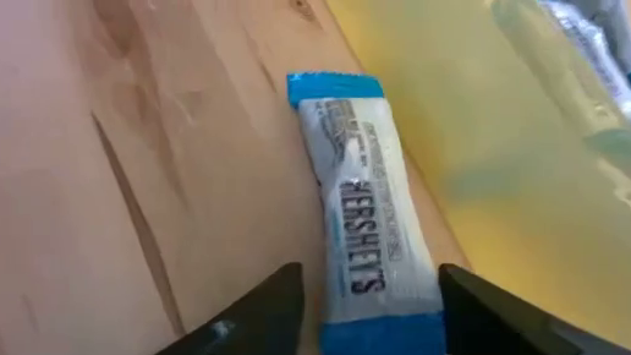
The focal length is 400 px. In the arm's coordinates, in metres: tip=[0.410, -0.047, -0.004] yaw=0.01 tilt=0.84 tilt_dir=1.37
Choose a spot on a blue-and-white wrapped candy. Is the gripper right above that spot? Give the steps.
Blue-and-white wrapped candy: pixel (362, 265)
Going straight down, the gripper lands at: (378, 286)
Gap right in the image ≈ -0.007 m
Gap up in the image ≈ 0.003 m
Image right, in the arm's axes = (cos(yaw), sin(yaw)) = (cos(0.01), sin(0.01)) = (1.000, 0.010)
Image up, in the arm's axes = (-sin(yaw), cos(yaw)) = (-0.010, 1.000)
Move = gap right * image right + gap up * image up = -0.007 * (1.000, 0.010) + 0.003 * (-0.010, 1.000) = (-0.007, 0.003) m
New position = tip + move = (0.410, -0.047) + (-0.007, 0.003) = (0.403, -0.044) m
Distance to move = sqrt((-0.007)^2 + 0.003^2) = 0.008 m
Lined up (within 0.02 m)? 0.008 < 0.02, so yes
